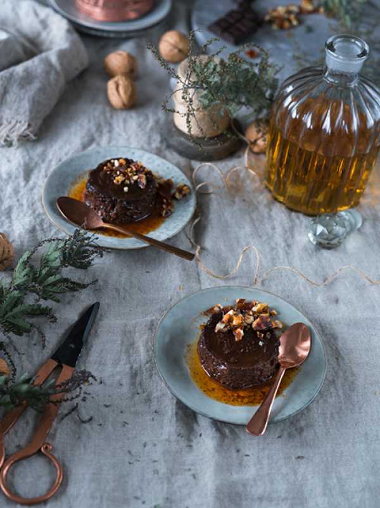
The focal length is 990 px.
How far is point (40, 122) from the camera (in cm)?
114.0
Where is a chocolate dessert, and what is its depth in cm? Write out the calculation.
Pixel: (240, 344)
Edge pixels: (227, 387), (254, 301)
Size in pixels = sqrt((254 - 227)^2 + (387 - 301)^2) = 90 px
Actual size: about 7.9 cm
Depth = focal length * actual size / size in pixels = 990 * 7.9 / 90 = 86.9 cm
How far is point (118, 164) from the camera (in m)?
1.03
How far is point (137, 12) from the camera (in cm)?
129.3
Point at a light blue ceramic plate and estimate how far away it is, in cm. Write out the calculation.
Pixel: (189, 331)
Edge pixels: (156, 334), (323, 382)
Size in pixels = sqrt((323 - 156)^2 + (382 - 334)^2) = 174 px
Actual size: about 15.6 cm
Depth = focal length * actual size / size in pixels = 990 * 15.6 / 174 = 88.8 cm
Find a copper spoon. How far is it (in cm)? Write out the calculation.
Pixel: (97, 222)
Edge pixels: (56, 203), (193, 258)
Size in pixels = sqrt((193 - 56)^2 + (258 - 203)^2) = 148 px
Actual size: about 14.9 cm
Depth = focal length * actual size / size in pixels = 990 * 14.9 / 148 = 99.7 cm
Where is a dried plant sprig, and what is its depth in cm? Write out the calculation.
Pixel: (222, 84)
Edge pixels: (170, 76), (277, 85)
Size in pixels = sqrt((277 - 170)^2 + (85 - 76)^2) = 107 px
Actual size: about 11.6 cm
Depth = focal length * actual size / size in pixels = 990 * 11.6 / 107 = 107.3 cm
